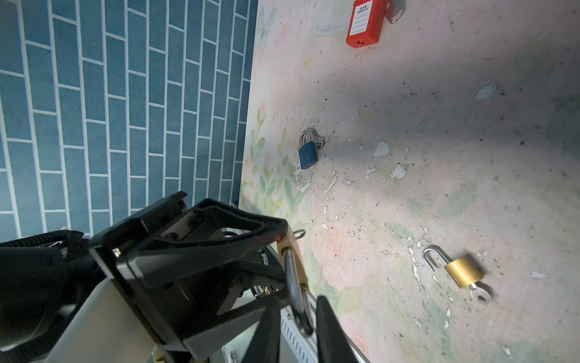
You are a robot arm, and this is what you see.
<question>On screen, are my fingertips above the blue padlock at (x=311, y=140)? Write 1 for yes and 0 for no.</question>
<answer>0</answer>
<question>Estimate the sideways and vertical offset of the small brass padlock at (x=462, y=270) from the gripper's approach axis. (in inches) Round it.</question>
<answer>right 6 in; down 2 in</answer>
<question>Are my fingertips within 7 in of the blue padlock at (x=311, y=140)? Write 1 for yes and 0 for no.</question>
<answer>0</answer>
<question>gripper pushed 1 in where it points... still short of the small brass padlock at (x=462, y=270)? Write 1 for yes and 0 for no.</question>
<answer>1</answer>
